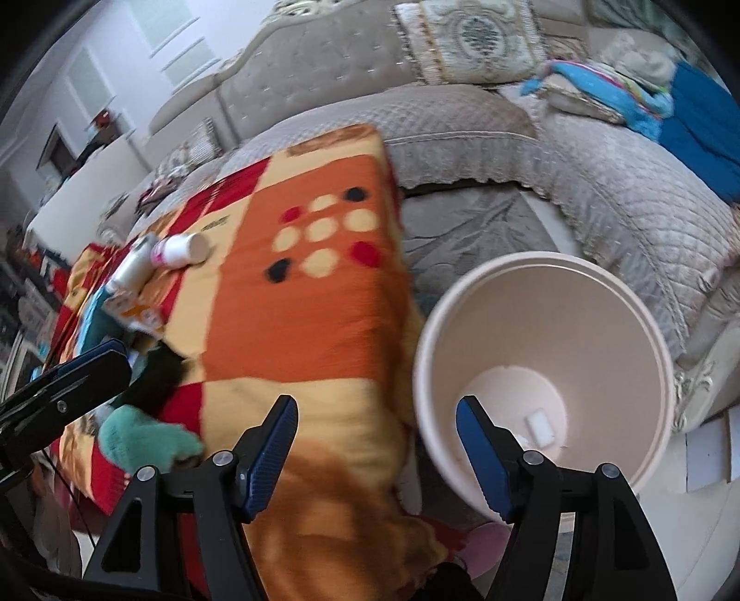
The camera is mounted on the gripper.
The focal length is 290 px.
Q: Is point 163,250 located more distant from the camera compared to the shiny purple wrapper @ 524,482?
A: I can't see the shiny purple wrapper here.
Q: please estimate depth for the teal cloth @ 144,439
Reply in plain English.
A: Looking through the camera, the teal cloth @ 144,439 is about 148 millimetres away.
